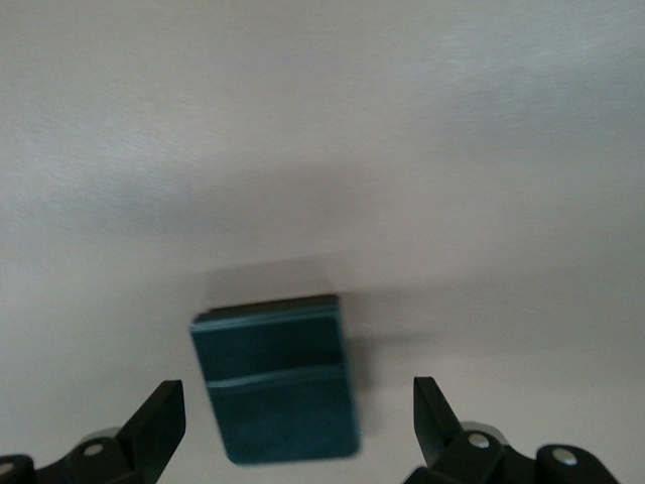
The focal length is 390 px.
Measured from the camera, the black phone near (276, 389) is 17.9 centimetres away.
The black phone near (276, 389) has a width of 6.5 centimetres.
